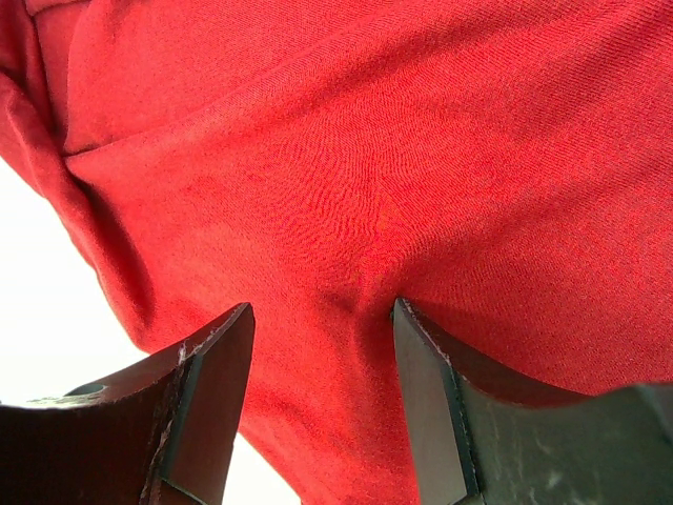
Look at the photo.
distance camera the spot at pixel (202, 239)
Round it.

around 20 centimetres

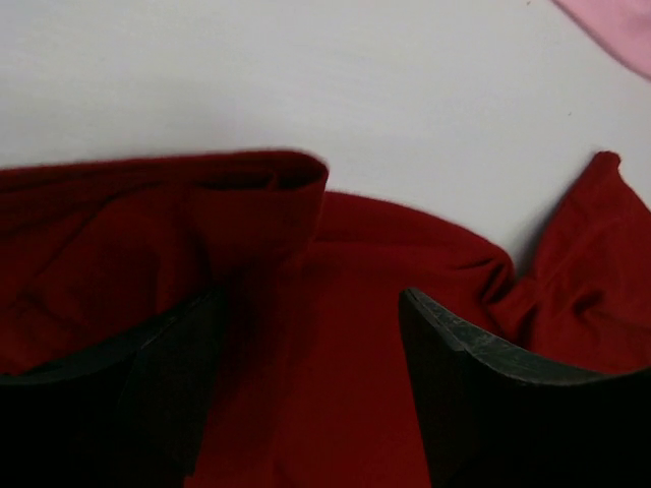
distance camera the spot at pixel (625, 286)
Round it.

around 26 centimetres

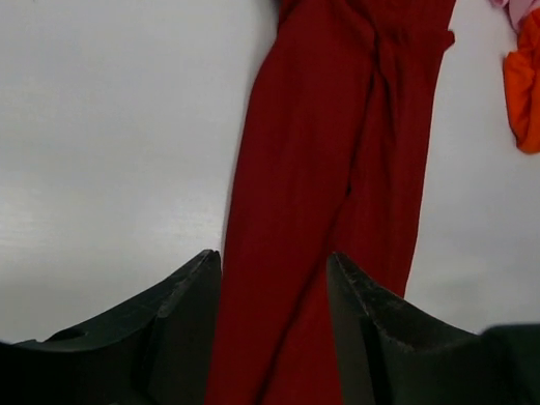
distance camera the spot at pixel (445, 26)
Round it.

around 48 centimetres

